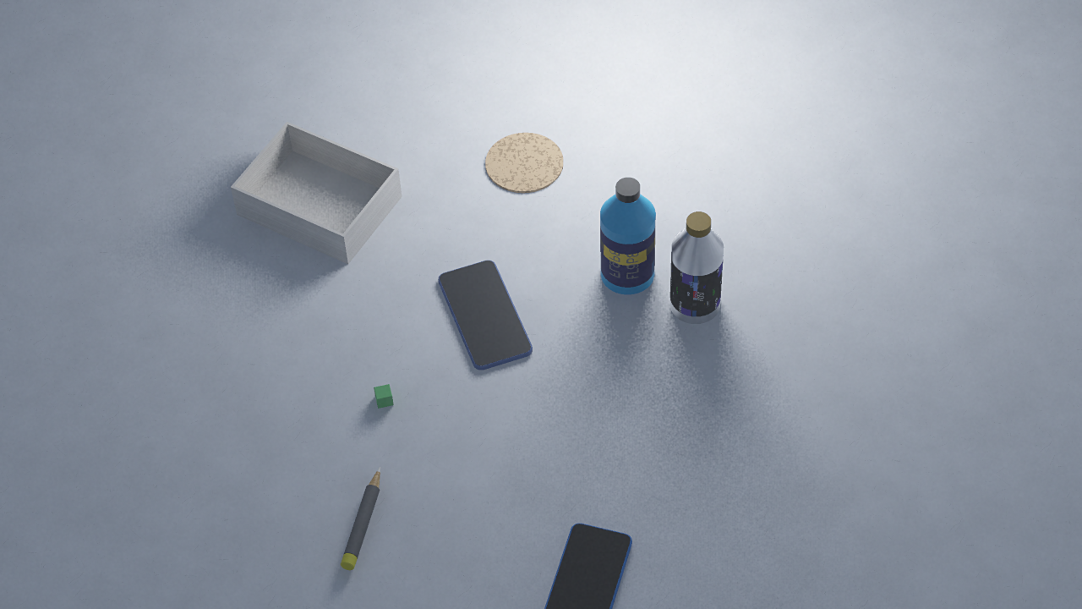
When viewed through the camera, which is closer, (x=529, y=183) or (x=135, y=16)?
(x=529, y=183)

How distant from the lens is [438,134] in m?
2.83

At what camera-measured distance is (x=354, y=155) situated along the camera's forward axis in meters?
2.75

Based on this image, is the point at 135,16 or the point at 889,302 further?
the point at 135,16

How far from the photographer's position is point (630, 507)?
2.46m

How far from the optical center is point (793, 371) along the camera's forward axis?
8.449 feet

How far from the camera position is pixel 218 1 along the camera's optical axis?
9.840ft

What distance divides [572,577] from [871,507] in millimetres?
360

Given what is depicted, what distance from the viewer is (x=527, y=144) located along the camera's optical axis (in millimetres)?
2810

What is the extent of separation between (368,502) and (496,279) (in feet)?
1.19

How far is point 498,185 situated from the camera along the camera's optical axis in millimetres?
2771

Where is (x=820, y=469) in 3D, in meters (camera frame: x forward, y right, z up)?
(2.488, 0.329, -0.194)

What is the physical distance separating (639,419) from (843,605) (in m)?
0.34

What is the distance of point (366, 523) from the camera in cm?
244.6

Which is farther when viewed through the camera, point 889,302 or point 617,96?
point 617,96

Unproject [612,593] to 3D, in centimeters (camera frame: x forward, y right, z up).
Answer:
(238.5, 8.1, -32.6)

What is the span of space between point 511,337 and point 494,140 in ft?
1.10
